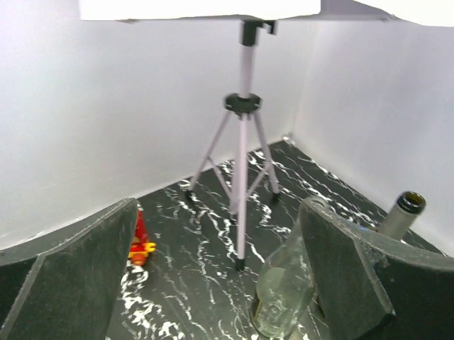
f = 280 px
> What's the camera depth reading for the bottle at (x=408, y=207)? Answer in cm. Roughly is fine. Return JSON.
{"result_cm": 32}
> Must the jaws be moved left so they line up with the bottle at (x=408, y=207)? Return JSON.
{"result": false}
